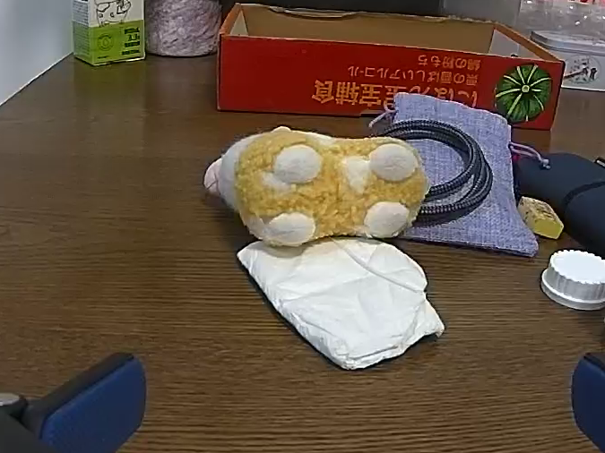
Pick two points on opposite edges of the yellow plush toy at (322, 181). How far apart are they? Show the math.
True size ~ 5.5 cm
Endpoints: (318, 134), (328, 239)
Apparent size = sqrt((328 - 318)**2 + (239 - 134)**2) = 105 px
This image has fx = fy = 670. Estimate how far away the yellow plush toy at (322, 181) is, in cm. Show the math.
Depth = focal length * true size / apparent size = 670 * 5.5 / 105 = 35.1 cm
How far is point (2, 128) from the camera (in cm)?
52.2
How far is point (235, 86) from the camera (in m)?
0.596
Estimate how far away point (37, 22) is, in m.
0.875
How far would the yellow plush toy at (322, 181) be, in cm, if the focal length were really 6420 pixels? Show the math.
Depth = focal length * true size / apparent size = 6420 * 5.5 / 105 = 336.3 cm
